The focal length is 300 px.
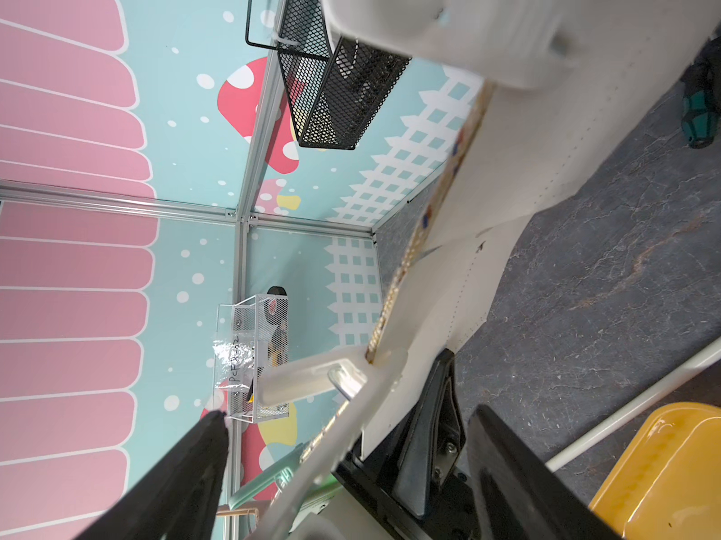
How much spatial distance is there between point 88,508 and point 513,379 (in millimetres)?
835

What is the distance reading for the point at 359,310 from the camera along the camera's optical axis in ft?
3.20

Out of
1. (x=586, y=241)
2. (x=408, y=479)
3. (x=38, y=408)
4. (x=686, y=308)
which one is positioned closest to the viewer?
(x=408, y=479)

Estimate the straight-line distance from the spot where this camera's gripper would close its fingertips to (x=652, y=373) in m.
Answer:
0.47

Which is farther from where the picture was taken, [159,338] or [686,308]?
[159,338]

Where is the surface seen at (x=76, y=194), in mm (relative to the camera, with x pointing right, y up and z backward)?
(-680, 169, -677)

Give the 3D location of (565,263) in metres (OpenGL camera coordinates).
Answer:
(0.310, 0.009, -0.480)

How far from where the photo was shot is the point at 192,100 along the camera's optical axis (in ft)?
1.71

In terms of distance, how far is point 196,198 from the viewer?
2.547 ft

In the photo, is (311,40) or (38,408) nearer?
(311,40)

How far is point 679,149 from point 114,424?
3.378ft

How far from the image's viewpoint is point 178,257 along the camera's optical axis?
0.76m

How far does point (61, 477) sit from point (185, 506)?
79.6 centimetres

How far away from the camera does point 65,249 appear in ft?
2.16

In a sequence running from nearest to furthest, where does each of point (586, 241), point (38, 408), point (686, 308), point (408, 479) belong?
point (408, 479) → point (686, 308) → point (586, 241) → point (38, 408)

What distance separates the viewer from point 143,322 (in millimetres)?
691

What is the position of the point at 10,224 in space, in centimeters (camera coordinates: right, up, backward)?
(-78.2, 9.4, -62.5)

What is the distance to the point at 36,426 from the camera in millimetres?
565

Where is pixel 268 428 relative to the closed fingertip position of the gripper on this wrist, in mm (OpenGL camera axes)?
(-226, -318, -652)

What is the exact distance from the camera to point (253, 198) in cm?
74.6

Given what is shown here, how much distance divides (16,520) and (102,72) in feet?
2.47

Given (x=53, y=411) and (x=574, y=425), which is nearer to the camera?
(x=574, y=425)

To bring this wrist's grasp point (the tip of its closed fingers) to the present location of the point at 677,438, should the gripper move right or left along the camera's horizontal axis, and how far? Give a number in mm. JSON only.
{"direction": "right", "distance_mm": 351}

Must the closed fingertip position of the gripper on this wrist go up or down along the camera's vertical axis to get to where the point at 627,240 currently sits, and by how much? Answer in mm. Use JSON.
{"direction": "up", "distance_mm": 84}

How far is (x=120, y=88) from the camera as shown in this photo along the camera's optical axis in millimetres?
481

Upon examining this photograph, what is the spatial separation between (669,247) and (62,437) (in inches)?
40.91

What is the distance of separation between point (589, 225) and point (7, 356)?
1.07 meters
